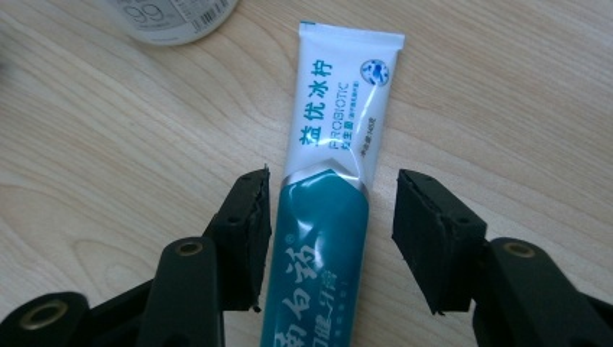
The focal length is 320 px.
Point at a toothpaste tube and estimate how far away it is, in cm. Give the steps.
Position in the image: (347, 55)
Edges: (283, 183), (366, 194)
Span in the image = √((366 - 283)² + (194 - 183)²) = 84 px
True span ≈ 3.2 cm
Depth = focal length · true span / span in the image = 320 · 3.2 / 84 = 12.2 cm
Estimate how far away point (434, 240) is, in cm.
7.5
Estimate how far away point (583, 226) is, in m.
0.127
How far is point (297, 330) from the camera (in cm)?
10.6
